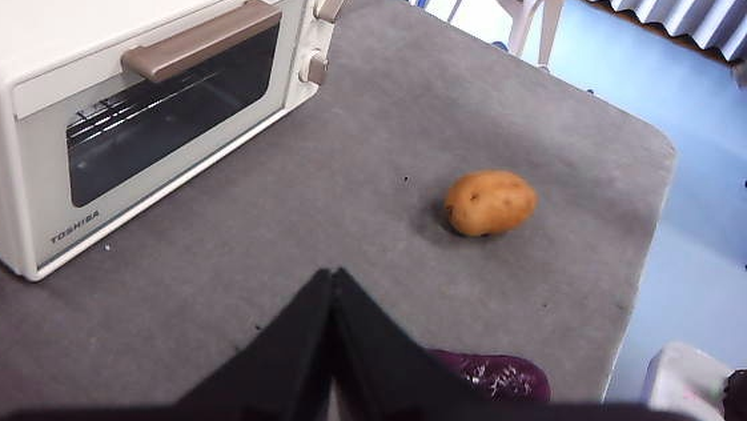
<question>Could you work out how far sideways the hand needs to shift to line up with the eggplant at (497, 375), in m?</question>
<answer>0.120 m right</answer>
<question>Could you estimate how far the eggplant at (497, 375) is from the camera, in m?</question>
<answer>~0.443 m</answer>
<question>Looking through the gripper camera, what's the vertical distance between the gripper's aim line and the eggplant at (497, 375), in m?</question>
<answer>0.226 m down</answer>
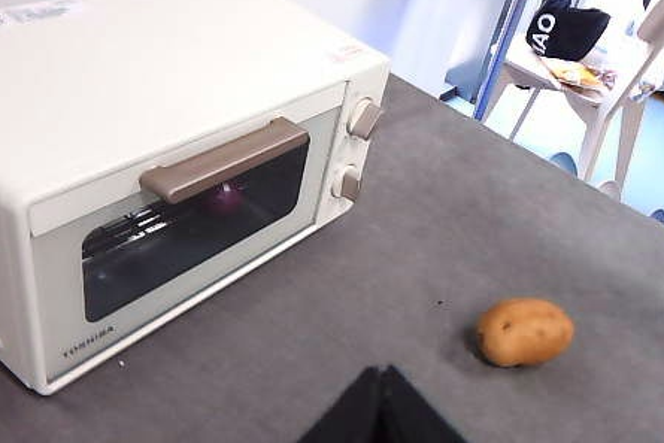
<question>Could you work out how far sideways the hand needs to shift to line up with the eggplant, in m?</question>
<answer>0.126 m left</answer>
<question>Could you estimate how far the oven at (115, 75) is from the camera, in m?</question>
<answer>~0.483 m</answer>
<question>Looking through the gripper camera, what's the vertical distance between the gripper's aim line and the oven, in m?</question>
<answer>0.020 m up</answer>
